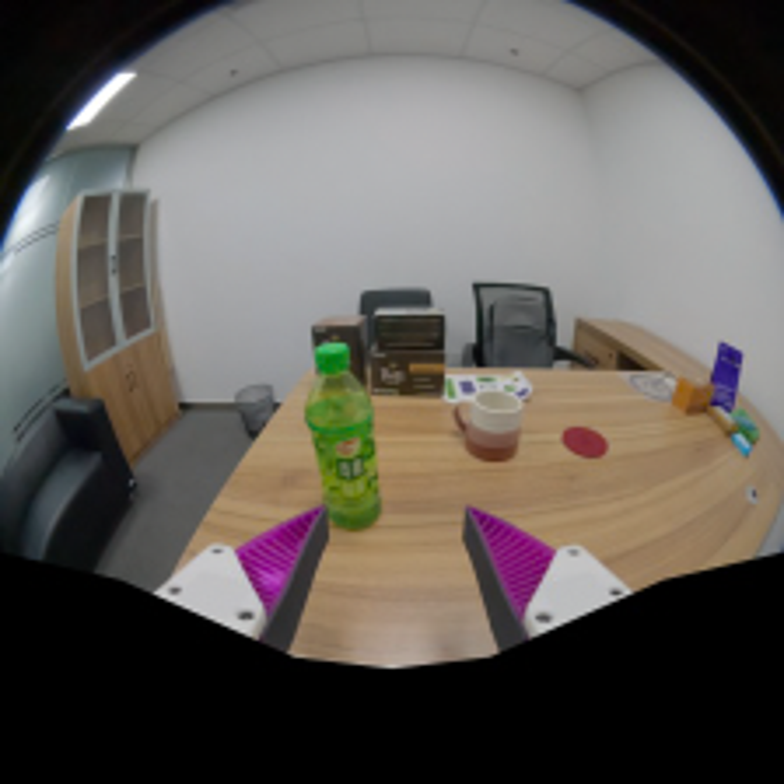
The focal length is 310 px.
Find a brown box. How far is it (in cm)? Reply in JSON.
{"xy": [407, 351], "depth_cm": 56.9}
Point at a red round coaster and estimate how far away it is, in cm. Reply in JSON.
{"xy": [589, 446], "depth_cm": 41.8}
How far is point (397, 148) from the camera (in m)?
1.314
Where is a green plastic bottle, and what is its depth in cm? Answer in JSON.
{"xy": [341, 442], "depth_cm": 26.7}
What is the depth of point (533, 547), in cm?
9.7
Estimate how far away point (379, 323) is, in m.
0.554
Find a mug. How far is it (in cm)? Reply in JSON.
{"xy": [495, 421], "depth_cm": 39.2}
